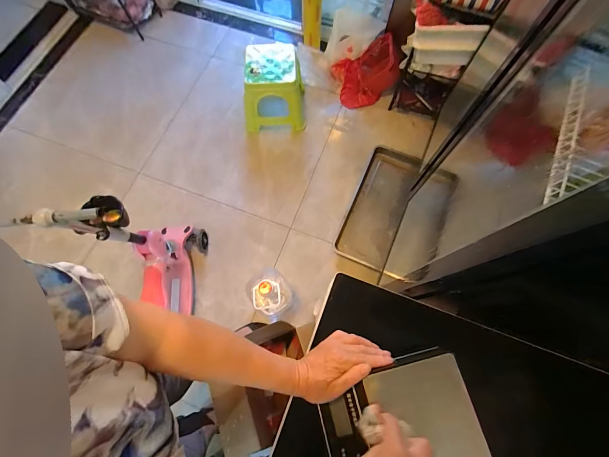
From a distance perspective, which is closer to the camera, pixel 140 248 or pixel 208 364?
pixel 208 364

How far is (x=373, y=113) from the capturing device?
152.4 centimetres

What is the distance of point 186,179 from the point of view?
143.7 cm

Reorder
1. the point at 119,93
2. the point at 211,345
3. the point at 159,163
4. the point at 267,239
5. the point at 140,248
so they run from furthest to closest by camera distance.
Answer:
the point at 119,93
the point at 159,163
the point at 267,239
the point at 140,248
the point at 211,345

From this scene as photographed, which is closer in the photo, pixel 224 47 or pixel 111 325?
pixel 111 325

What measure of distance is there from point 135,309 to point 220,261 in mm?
1021

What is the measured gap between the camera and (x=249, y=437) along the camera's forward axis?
33.65 inches

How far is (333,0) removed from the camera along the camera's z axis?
57.15 inches

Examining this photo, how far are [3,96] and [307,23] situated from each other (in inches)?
66.06

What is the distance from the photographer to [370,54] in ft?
4.90

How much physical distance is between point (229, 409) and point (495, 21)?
4.917 ft

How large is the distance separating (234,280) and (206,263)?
146 mm

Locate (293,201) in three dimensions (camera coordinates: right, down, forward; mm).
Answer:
(-51, -129, 1384)

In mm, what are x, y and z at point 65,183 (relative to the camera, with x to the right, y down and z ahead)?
(-1137, -213, 1395)

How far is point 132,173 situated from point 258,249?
0.74 meters

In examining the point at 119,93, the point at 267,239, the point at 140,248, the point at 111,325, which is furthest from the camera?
the point at 119,93

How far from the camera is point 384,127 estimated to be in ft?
4.98

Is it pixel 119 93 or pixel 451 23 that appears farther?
pixel 119 93

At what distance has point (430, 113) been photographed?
1.41 meters

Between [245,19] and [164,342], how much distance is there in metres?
1.94

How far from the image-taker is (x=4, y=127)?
1.54 metres

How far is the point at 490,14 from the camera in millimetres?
986

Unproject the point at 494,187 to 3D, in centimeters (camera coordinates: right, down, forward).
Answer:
(83.0, -18.1, 128.7)
